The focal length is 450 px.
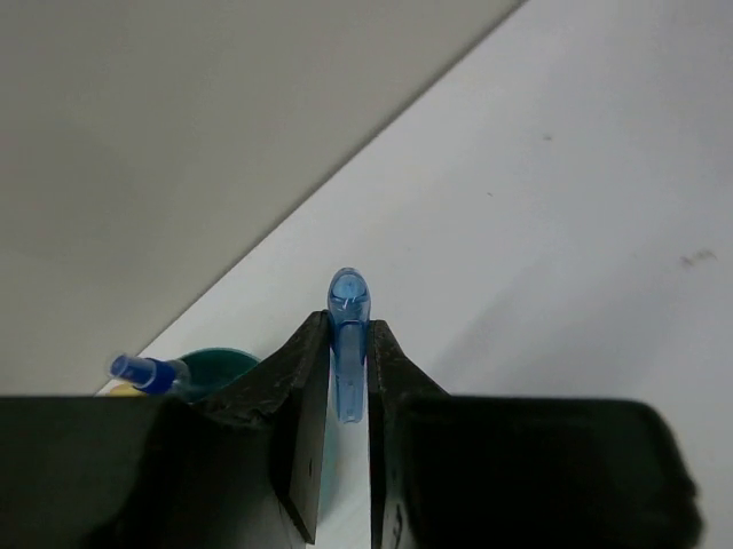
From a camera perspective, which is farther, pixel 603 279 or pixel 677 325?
pixel 603 279

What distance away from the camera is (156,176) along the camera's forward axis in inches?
13.99

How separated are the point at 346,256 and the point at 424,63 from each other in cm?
22.3

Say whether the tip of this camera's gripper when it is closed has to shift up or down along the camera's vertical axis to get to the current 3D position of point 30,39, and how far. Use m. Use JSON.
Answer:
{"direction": "up", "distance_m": 0.153}

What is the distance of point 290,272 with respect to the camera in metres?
0.452

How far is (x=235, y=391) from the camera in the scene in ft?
0.280

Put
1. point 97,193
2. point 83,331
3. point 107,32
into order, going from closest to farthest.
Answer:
1. point 107,32
2. point 97,193
3. point 83,331

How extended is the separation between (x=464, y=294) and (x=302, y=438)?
32.3 centimetres

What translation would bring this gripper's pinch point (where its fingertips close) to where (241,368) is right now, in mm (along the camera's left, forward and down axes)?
(88, 189, 51)

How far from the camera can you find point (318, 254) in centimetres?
45.1

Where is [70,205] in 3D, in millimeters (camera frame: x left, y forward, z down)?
(216, 324, -54)

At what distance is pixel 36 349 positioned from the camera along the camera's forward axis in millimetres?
382

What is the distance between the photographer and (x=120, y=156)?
326 mm

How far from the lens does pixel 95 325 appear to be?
40.6 centimetres

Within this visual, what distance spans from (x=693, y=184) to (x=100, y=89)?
1.509ft

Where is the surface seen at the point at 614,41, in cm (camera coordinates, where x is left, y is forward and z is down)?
(-25.5, 45.7, -24.4)

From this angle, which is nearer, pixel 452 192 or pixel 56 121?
pixel 56 121

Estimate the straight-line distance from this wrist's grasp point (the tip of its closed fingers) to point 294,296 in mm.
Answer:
297

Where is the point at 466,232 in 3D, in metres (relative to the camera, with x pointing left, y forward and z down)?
(-0.093, 0.416, -0.042)

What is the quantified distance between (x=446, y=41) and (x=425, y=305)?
286 mm

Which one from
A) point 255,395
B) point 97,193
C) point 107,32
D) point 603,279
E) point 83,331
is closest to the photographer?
point 255,395

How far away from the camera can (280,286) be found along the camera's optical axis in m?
0.449

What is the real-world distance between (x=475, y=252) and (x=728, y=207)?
203 mm

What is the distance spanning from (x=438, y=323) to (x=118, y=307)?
0.291m

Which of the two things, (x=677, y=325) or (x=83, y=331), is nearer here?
(x=677, y=325)

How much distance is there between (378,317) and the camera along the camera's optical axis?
16.00 inches

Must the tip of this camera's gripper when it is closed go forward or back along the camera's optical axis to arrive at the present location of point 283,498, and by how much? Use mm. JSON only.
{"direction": "back", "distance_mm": 80}
